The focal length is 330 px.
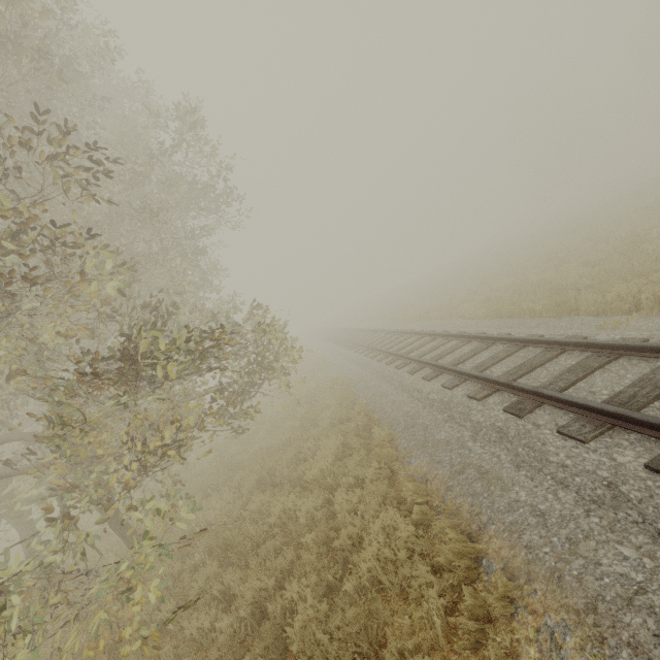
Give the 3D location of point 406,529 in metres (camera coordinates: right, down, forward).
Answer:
(1.01, 2.63, 4.34)

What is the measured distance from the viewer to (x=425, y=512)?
15.1 feet

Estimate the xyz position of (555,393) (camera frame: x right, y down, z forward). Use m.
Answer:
(3.24, 0.91, 4.75)

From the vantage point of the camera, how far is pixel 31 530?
28.1 feet

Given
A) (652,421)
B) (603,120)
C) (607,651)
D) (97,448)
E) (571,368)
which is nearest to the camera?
(607,651)

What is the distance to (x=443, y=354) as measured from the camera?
9.45 meters

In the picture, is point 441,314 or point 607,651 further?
point 441,314

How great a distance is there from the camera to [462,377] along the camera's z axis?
7238mm

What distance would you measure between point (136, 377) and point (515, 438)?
5.30 meters

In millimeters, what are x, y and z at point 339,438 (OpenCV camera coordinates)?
(236, 2618, 7941)

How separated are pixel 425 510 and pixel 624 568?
7.44ft

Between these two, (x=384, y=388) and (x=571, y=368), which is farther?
(x=384, y=388)

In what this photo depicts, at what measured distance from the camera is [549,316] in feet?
30.0

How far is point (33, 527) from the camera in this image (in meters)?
8.67

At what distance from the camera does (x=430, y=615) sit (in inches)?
139

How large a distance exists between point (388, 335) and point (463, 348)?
24.6ft

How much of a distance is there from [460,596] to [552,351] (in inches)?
186

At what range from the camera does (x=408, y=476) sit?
18.7 ft

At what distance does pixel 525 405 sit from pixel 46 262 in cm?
693

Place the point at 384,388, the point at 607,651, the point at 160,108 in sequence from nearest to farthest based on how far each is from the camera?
the point at 607,651 → the point at 384,388 → the point at 160,108

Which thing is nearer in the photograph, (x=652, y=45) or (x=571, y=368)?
(x=571, y=368)

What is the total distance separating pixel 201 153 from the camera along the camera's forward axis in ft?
31.1

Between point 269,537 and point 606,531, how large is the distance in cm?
560
